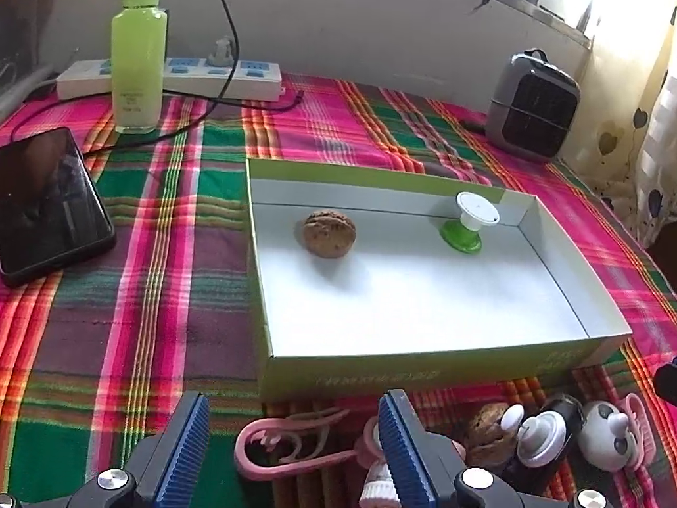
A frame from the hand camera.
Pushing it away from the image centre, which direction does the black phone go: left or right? Left.
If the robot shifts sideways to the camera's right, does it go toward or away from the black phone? Away from.
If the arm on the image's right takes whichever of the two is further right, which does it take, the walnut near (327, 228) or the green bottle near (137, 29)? The walnut.
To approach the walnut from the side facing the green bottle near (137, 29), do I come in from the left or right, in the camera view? Left.
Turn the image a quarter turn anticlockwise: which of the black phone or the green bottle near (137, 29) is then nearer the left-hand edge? The green bottle.
